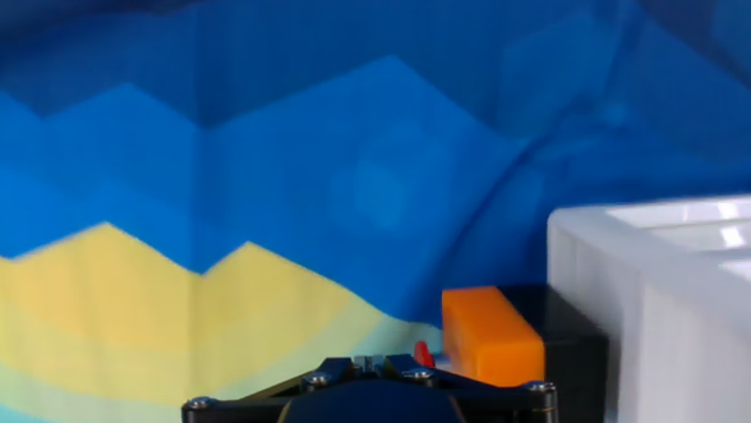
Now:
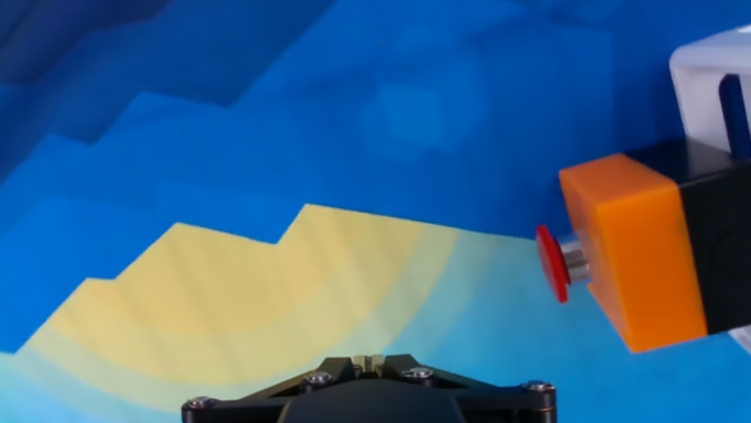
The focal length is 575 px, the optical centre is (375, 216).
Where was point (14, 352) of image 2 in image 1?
out of view
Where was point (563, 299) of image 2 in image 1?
hidden
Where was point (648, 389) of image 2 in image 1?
out of view
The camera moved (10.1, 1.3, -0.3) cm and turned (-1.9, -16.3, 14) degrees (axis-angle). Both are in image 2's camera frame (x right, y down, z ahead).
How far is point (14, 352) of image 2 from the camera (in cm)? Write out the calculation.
Same point in image 1: out of view, so can't triangulate
Depth by eye ≈ 38.0 cm
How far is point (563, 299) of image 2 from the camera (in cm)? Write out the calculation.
Same point in image 1: hidden, so can't triangulate
Depth by eye ≈ 29.8 cm
